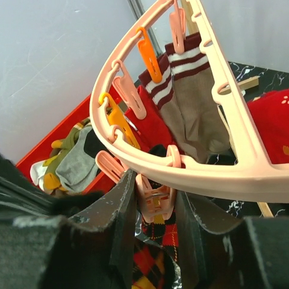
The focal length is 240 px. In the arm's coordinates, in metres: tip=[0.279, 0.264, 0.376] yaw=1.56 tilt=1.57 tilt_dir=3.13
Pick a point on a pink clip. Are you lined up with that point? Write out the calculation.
Pink clip: pixel (157, 202)
Where the gripper would land if lowered straight down: (157, 177)
Gap right in the image ≈ 0.003 m
Gap up in the image ≈ -0.021 m
Image right, in the arm's axes = (cos(yaw), sin(yaw)) = (cos(1.56), sin(1.56)) = (0.011, 1.000)
Image up, in the arm's axes = (-sin(yaw), cos(yaw)) = (-1.000, 0.011)
Move = gap right × image right + gap up × image up = 0.003 × (0.011, 1.000) + (-0.021) × (-1.000, 0.011) = (0.021, 0.003) m
New position = tip + move = (0.279, 0.264) + (0.021, 0.003) = (0.300, 0.267) m
Distance to move = √(0.021² + 0.003²) = 0.021 m
Lined up (within 0.02 m)? 0.021 ≥ 0.02, so no
